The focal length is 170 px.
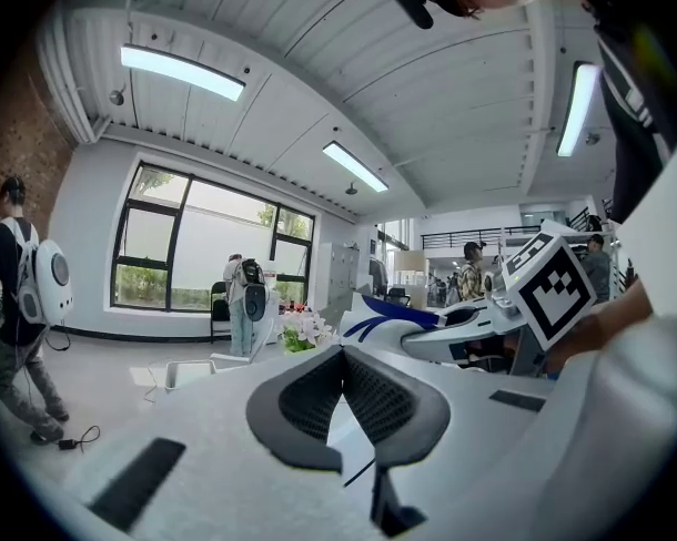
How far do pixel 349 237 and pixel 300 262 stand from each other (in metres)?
1.483

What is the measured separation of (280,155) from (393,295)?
9.911 feet

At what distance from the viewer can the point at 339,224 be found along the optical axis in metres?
4.095

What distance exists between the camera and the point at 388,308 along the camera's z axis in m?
0.201

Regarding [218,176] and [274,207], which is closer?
[218,176]

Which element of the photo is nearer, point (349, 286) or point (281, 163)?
point (281, 163)

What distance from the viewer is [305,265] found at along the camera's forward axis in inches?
148.66

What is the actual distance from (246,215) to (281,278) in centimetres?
141.6

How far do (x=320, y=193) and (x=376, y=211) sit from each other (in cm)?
150.4

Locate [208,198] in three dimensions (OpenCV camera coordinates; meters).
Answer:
(-2.191, -1.174, 2.251)

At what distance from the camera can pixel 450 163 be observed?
1.907 metres

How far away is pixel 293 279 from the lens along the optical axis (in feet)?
11.739

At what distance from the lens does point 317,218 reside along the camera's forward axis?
373.3 centimetres

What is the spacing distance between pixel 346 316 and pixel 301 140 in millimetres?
2453

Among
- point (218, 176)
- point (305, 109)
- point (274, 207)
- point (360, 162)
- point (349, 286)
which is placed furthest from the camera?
point (349, 286)

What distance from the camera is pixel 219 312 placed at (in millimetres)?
2163

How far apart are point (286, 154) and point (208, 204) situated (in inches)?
61.12

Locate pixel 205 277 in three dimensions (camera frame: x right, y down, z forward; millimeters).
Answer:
(-2148, 138, 2315)

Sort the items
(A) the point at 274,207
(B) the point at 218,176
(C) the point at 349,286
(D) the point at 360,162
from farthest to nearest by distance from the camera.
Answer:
(C) the point at 349,286 → (A) the point at 274,207 → (B) the point at 218,176 → (D) the point at 360,162

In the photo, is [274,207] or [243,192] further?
[274,207]

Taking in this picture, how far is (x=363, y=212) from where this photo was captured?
417.8 centimetres

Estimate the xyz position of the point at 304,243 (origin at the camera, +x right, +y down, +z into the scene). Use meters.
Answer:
(-0.763, -0.610, 3.690)

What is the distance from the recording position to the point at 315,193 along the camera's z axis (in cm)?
332.2
